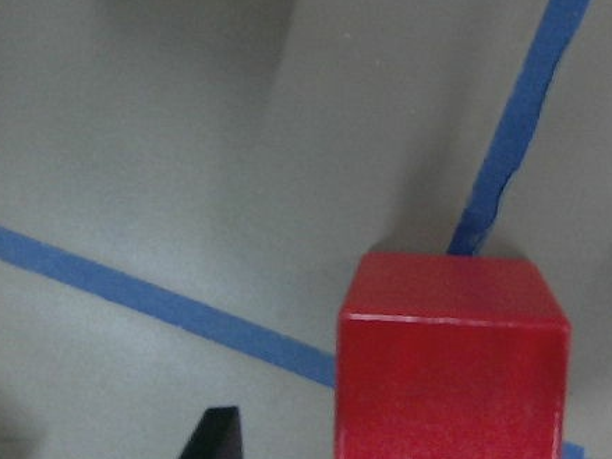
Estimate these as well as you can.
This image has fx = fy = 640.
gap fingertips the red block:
36 millimetres
